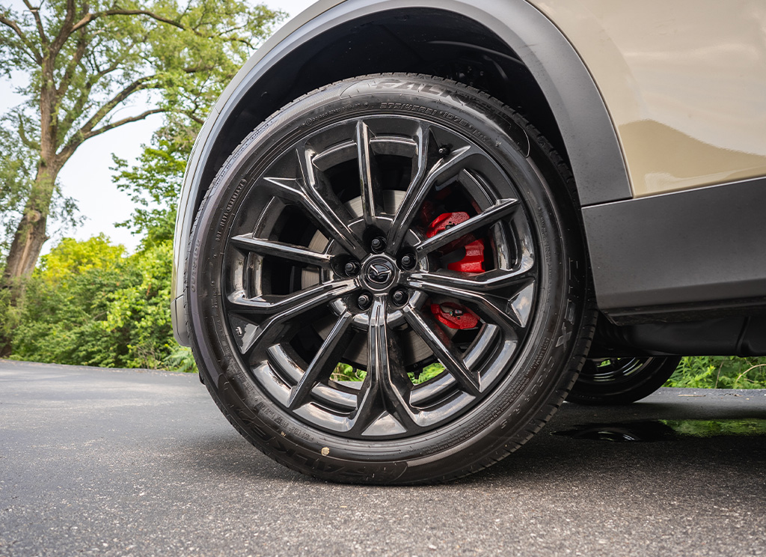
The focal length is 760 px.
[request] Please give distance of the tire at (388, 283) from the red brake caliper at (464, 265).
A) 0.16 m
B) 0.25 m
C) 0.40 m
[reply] A) 0.16 m
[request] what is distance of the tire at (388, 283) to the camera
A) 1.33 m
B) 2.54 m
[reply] A) 1.33 m
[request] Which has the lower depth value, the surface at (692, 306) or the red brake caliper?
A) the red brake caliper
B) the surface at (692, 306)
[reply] B) the surface at (692, 306)
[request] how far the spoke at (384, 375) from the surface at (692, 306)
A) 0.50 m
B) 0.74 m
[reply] A) 0.50 m
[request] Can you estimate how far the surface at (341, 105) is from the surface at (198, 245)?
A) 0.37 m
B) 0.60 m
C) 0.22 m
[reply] A) 0.37 m
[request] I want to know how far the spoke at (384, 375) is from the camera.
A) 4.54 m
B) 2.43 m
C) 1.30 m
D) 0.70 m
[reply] C) 1.30 m
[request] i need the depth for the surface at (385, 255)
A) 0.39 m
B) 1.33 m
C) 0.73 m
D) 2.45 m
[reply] B) 1.33 m
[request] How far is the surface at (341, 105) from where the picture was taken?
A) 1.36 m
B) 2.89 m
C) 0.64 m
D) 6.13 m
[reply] A) 1.36 m
